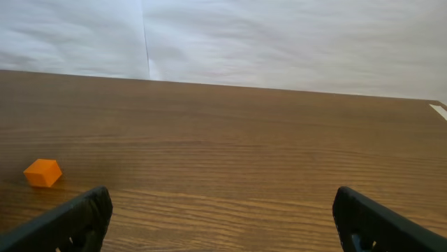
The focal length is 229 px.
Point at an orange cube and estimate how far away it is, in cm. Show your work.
Position in the image: (43, 174)
Opposite edges: (34, 163), (53, 184)
Apparent span = sqrt((53 - 34)^2 + (184 - 163)^2) = 28 px
True span ≈ 3.9 cm
Distance = focal length * true span / apparent span = 229 * 3.9 / 28 = 31.9 cm
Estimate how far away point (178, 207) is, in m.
0.296
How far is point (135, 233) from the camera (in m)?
0.259
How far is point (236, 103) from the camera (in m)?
0.556
